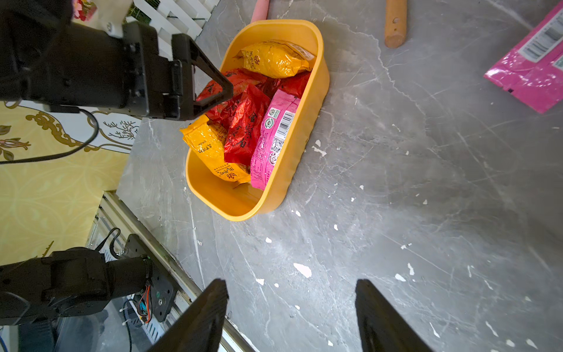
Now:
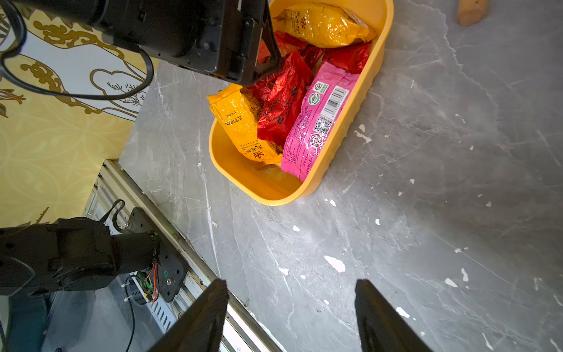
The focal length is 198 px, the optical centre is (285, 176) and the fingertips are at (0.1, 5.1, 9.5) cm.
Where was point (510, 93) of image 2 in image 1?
[433, 102]
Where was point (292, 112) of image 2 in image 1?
[253, 135]
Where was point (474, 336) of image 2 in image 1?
[422, 326]
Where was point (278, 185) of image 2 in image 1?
[250, 201]
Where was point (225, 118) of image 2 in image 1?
[198, 147]
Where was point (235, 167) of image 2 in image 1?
[211, 189]
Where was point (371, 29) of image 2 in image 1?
[312, 60]
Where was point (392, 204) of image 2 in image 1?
[346, 209]
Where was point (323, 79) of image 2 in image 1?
[276, 105]
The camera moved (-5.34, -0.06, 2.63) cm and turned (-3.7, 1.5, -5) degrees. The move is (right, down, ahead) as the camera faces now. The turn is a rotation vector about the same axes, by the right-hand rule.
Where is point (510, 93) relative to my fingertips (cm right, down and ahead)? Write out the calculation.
Match in image 1: (433, 102)
Lens distortion: small
Corrected for the turn = (433, 102) rotated by (3.7, -1.5, 5) degrees = (435, 102)
Parallax in x = 435 - 510 = -75 px
Pixels from centre = 435 - 285 = 150 px
Depth = (focal length * move right - pixels from centre * move ahead) / parallax = (198 * (-5.34) - 150 * 2.63) / (-75) = (-1057.32 - 394.5) / (-75) = -1451.82 / (-75) = 19.4 cm
Right of the camera ~ 22.0 cm
Down from the camera ~ -7.7 cm
Offset = (right, down, depth) - fingertips = (22.0, -7.7, 19.4) - (0.1, 5.1, 9.5) = (21.9, -12.8, 9.9) cm
If I closed now, would that point be between the fingertips? no
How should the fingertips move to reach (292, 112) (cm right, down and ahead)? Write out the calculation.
Match in image 1: (253, 135)
Lens distortion: small
Corrected for the turn = (253, 135) rotated by (3.7, -1.5, 5) degrees = (251, 118)
Parallax in x = 251 - 292 = -41 px
Pixels from centre = 251 - 285 = -34 px
Depth = (focal length * move right - pixels from centre * move ahead) / parallax = (198 * (-5.34) - (-34) * 2.63) / (-41) = (-1057.32 - (-89.42)) / (-41) = -967.9 / (-41) = 23.6 cm
Right of the camera ~ 0.8 cm
Down from the camera ~ -7.2 cm
Offset = (right, down, depth) - fingertips = (0.8, -7.2, 23.6) - (0.1, 5.1, 9.5) = (0.7, -12.3, 14.1) cm
If I closed now, would that point be between the fingertips? no
